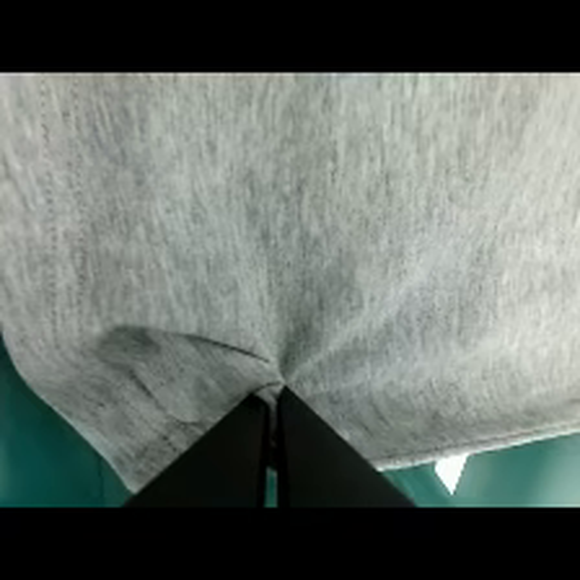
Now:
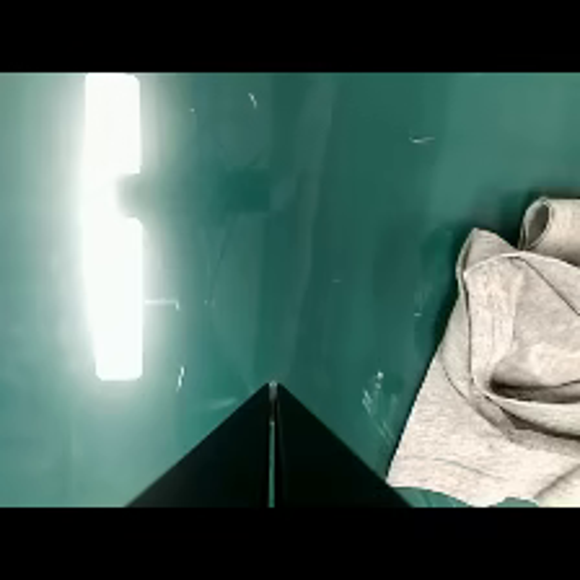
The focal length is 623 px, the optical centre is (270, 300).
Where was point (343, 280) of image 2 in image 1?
out of view
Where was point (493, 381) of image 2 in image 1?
out of view
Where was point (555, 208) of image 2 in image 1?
out of view
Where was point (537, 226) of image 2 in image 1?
out of view
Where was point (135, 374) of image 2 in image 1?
out of view
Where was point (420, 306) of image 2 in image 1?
out of view
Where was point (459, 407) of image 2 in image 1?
out of view
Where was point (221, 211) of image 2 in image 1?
out of view
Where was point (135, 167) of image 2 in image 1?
out of view
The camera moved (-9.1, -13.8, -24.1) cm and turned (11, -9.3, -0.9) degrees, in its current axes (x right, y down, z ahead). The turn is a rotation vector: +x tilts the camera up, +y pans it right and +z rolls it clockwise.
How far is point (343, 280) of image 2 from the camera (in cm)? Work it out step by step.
Match in image 1: out of view, so can't triangulate
Depth: about 34.3 cm
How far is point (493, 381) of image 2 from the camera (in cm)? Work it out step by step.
Match in image 1: out of view, so can't triangulate
Depth: about 36.5 cm
